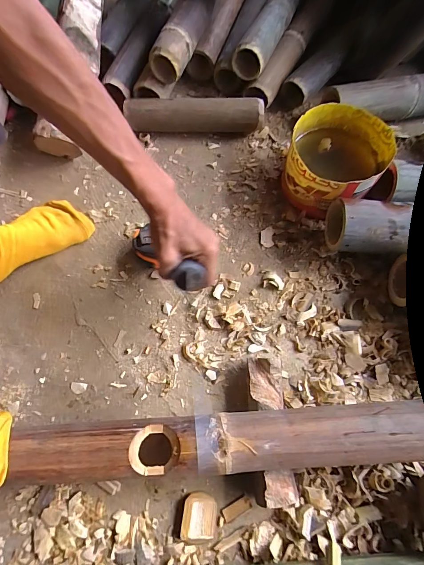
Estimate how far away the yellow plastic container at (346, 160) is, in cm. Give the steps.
Endpoints: (323, 103), (323, 219)
Physical span: about 18.8 cm
Apparent span = 219 - 103 = 116 px
Focal length: about 320 px
Depth = focal length * physical span / apparent span = 320 * 18.8 / 116 = 51.9 cm
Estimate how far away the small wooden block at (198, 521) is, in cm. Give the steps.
Endpoints: (198, 492), (198, 544)
Physical span: about 6.2 cm
Apparent span = 544 - 492 = 52 px
Depth = focal length * physical span / apparent span = 320 * 6.2 / 52 = 38.2 cm
